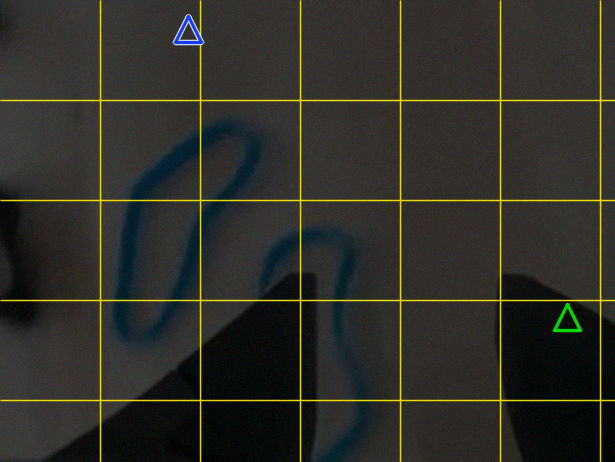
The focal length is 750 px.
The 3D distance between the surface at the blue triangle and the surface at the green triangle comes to 0.19 meters.
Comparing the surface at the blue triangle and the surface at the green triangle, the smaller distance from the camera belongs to the surface at the green triangle.
